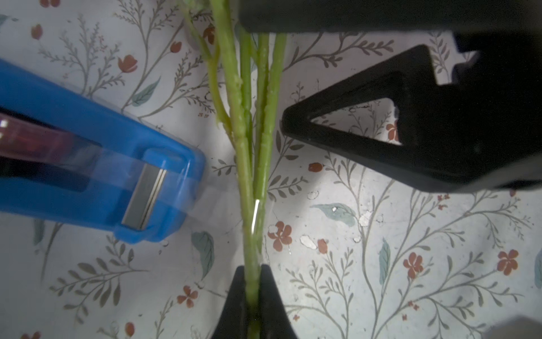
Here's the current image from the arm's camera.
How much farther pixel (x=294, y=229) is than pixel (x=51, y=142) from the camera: 4.3 cm.
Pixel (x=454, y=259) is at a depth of 13.3 cm.
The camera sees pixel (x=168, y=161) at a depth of 8.6 cm.
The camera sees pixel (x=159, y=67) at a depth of 12.0 cm.
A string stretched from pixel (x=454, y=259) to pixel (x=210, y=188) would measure 17.6 cm.
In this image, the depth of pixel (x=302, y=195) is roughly 12.6 cm.
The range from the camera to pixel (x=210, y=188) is 12.2 cm.
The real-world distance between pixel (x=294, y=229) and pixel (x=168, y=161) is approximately 8.6 cm.
